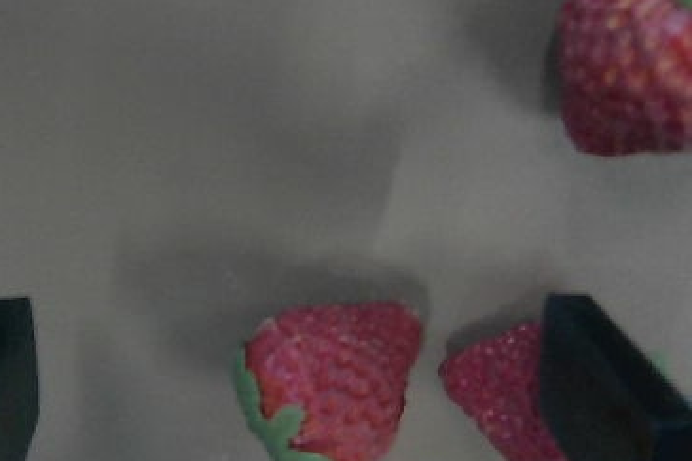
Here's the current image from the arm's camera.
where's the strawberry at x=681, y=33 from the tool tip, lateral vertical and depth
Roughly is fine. Right: 5 cm, then up: 6 cm, then back: 3 cm.
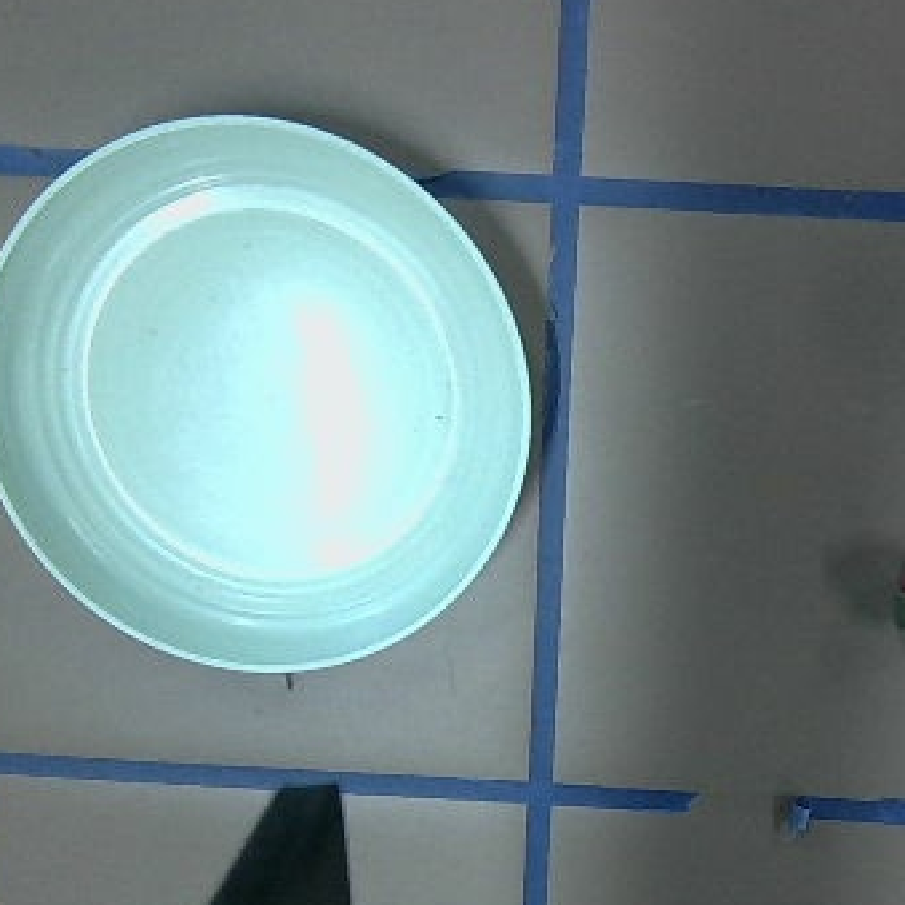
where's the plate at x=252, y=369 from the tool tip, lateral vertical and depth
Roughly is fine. Left: 15 cm, then up: 3 cm, then forward: 30 cm.
